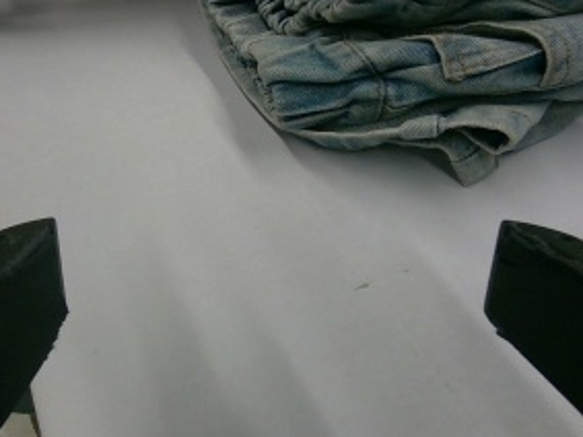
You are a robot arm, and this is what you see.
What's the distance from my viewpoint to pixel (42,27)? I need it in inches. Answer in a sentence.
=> In this image, the depth of pixel (42,27) is roughly 10.2 inches.
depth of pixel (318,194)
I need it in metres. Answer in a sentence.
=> Pixel (318,194) lies at roughly 0.197 metres from the camera.
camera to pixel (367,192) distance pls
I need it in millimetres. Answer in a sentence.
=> The distance between the lens and pixel (367,192) is 199 millimetres.
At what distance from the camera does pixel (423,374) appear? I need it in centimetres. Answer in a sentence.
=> The range from the camera to pixel (423,374) is 15.5 centimetres.
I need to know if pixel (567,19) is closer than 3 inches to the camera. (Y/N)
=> N
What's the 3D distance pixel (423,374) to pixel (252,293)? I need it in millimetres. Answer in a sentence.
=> The straight-line distance between pixel (423,374) and pixel (252,293) is 63 millimetres.
